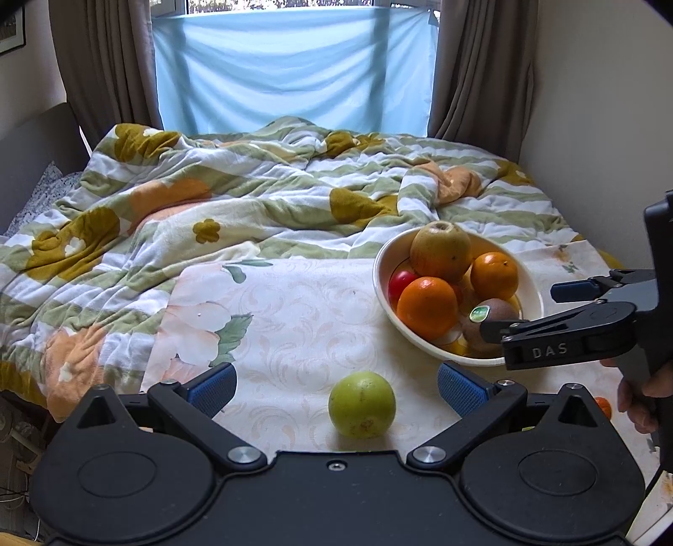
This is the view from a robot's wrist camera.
Q1. Depth ordering question: the spot at pixel (137, 345) in front of the spot at pixel (390, 230) relative to the camera? Answer yes or no.
A1. yes

Q2. The spot at pixel (319, 40) to the spot at pixel (153, 227), how far in millimetres? No need to be exact.
A2. 1069

Q3. Distance of the spot at pixel (153, 227) from camera < 300mm? Answer yes or no.
A3. no

Q4. How do the spot at pixel (573, 406) and the spot at pixel (410, 46) compare, which is closer to the camera?
A4. spot at pixel (573, 406)

Q5. Estimate how far the spot at pixel (410, 46) lies from the spot at pixel (390, 230) in the physical scene. (Unit: millimetres) No need to be exact.
A5. 1104

Q6. what's the real distance the spot at pixel (83, 413) to the spot at pixel (573, 406)
(Unit: millimetres) No need to be exact.
A6. 151

Q7. Is the spot at pixel (83, 413) more remote from the camera than the spot at pixel (319, 40)? Answer yes or no.
A7. no

